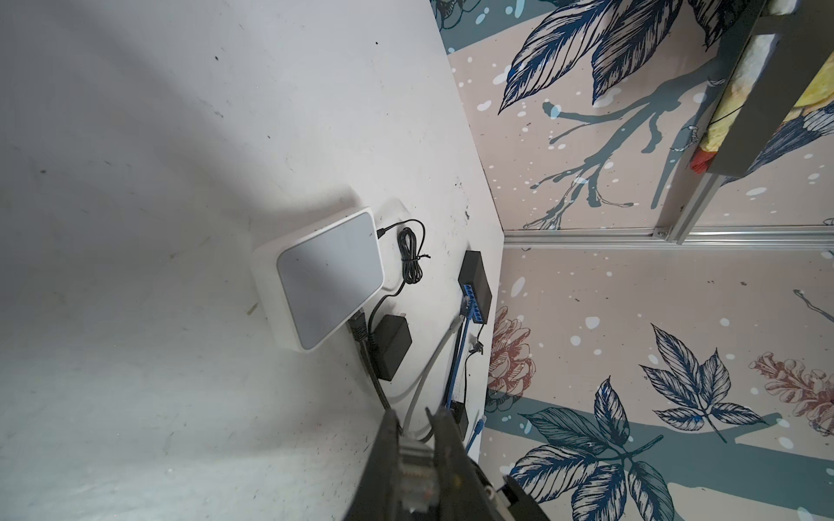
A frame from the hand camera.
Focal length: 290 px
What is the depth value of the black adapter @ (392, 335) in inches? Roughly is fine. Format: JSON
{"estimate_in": 11}
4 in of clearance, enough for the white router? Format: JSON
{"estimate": true}
